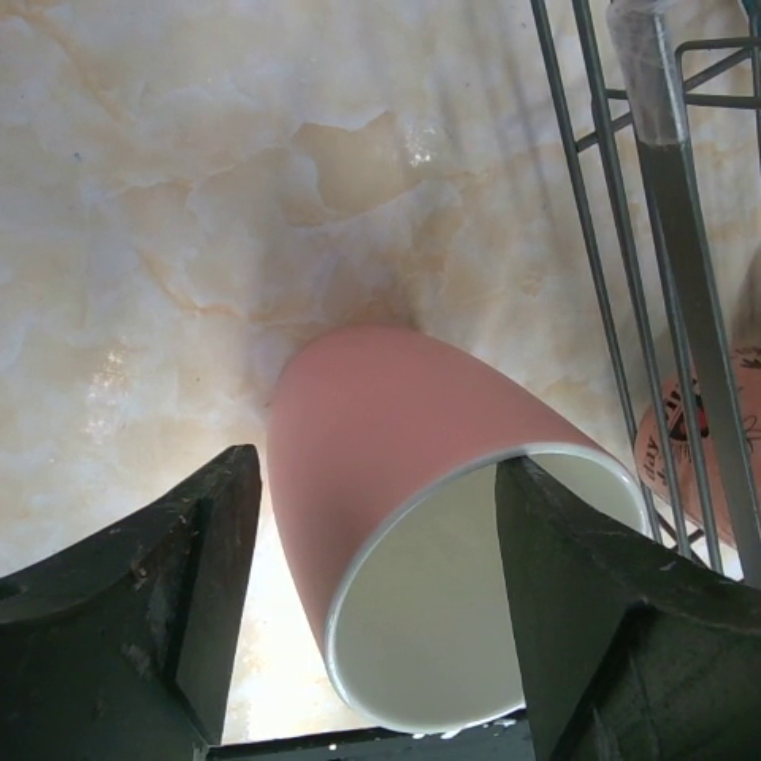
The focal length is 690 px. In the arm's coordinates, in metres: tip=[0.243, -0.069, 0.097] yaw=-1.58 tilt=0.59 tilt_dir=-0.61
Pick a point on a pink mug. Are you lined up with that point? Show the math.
Pink mug: at (401, 419)
Going straight down, the gripper lands at: (372, 469)
Offset right in the image ≈ 0.009 m
Offset up in the image ≈ 0.008 m
Image right, in the arm's axes = (cos(yaw), sin(yaw)) = (cos(-1.58), sin(-1.58)) = (-0.009, -1.000)
Image up, in the arm's axes = (-sin(yaw), cos(yaw)) = (1.000, -0.009)
Move = offset right · image right + offset up · image up = 0.009 · (-0.009, -1.000) + 0.008 · (1.000, -0.009) = (0.008, -0.009) m
Goal = tip + move = (0.243, -0.069) + (0.008, -0.009) = (0.251, -0.078) m
Distance to move = √(0.008² + (-0.009)²) = 0.012 m
Lined up (within 0.02 m)? 0.012 < 0.02, so yes
